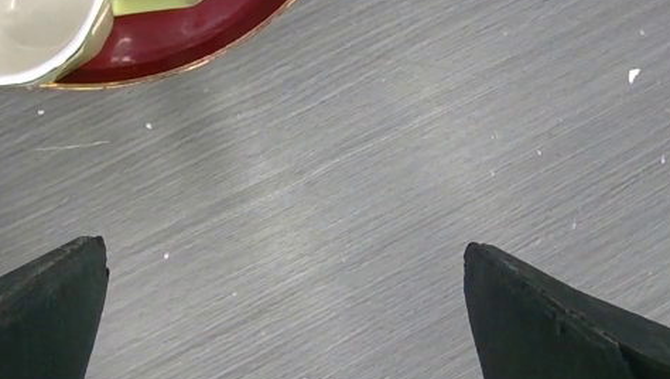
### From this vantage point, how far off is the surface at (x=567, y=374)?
~9.6 centimetres

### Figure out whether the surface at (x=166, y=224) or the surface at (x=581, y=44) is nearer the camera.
The surface at (x=166, y=224)

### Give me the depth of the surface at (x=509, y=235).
~40.0 centimetres

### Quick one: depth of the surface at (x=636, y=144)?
~41.7 centimetres

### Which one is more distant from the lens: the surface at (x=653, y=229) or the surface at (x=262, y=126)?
The surface at (x=653, y=229)

